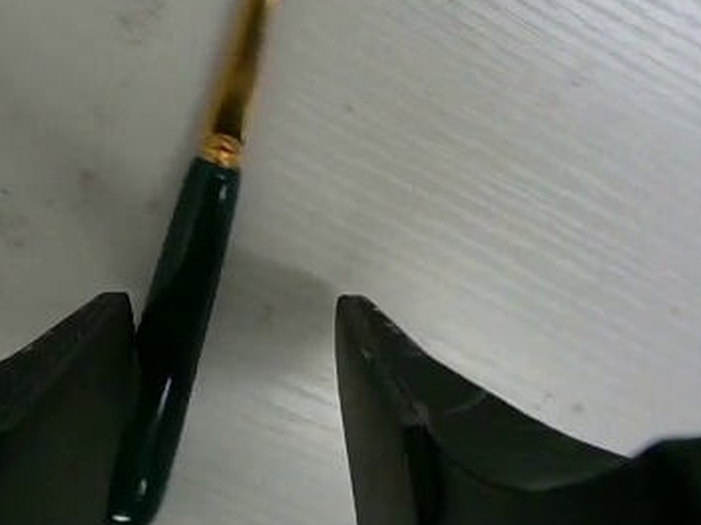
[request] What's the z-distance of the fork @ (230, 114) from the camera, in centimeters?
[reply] 14.5 centimeters
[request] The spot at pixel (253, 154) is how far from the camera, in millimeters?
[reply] 150 millimeters
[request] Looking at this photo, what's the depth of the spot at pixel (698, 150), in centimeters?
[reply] 16.0 centimeters
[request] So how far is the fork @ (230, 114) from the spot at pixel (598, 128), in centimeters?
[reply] 7.2 centimeters
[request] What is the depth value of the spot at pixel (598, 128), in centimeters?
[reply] 15.6 centimeters
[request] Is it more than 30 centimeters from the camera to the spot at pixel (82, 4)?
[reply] no
